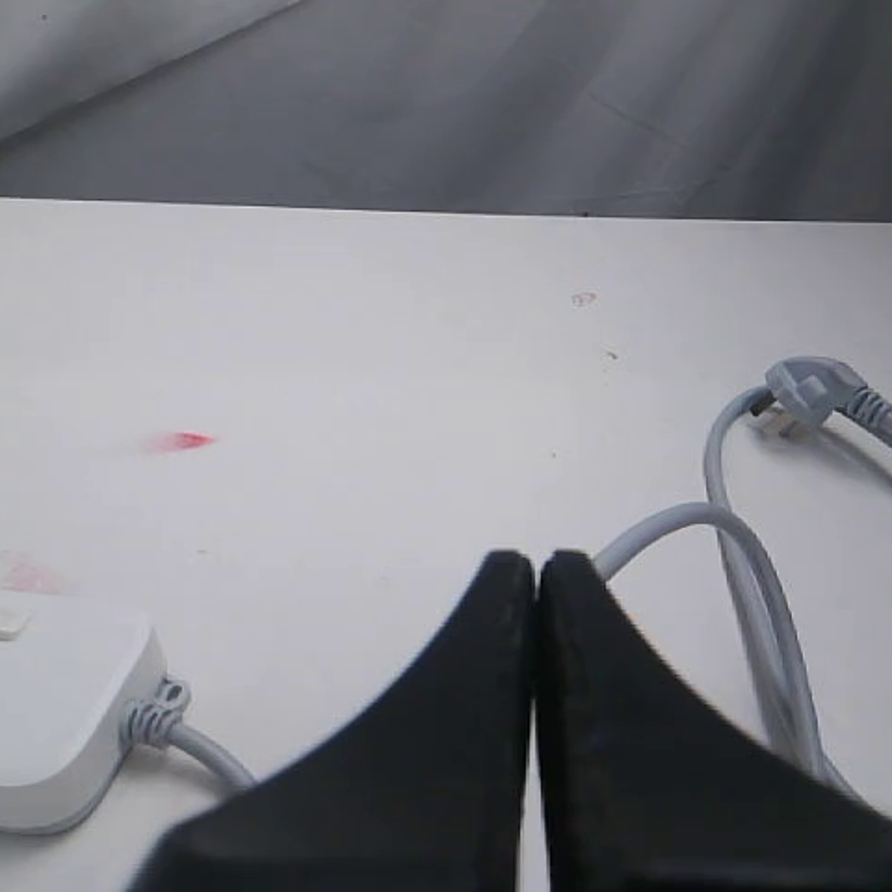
The along-axis distance from the fingertips to the plug @ (805, 393) works out to 304 millimeters.
Centering the tool tip on the plug @ (805, 393) calls for a sideways translation of 135 millimeters right.
